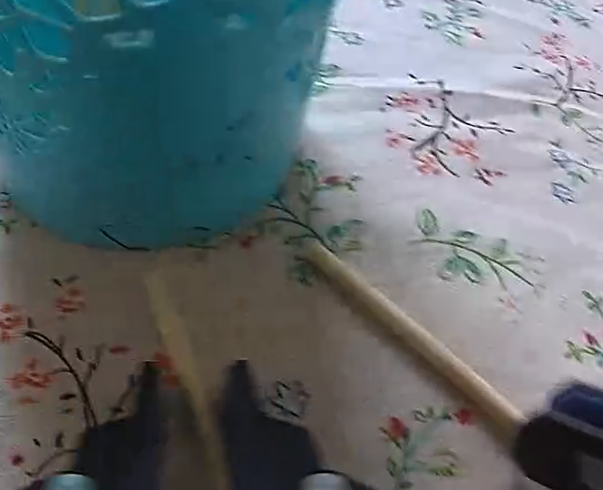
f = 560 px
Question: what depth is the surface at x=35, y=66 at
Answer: 9.4 centimeters

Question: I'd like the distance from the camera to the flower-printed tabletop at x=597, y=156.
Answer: 20.6 centimeters

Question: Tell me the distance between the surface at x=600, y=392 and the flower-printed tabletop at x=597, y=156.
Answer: 11.9 centimeters

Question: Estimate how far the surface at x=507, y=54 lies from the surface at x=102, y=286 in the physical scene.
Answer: 20.6 centimeters

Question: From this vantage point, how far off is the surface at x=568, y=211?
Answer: 18.4 centimeters

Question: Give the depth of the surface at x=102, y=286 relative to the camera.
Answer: 14.2 centimeters

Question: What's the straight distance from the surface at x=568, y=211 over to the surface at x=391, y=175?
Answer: 6.8 centimeters

